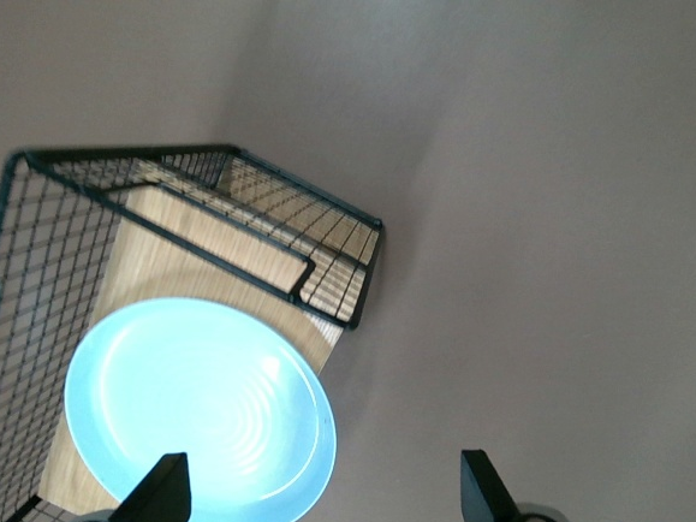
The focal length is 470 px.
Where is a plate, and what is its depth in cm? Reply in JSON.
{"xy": [197, 415], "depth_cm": 31.4}
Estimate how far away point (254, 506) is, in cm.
32.4
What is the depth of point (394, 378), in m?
0.472
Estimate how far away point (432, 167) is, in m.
0.405
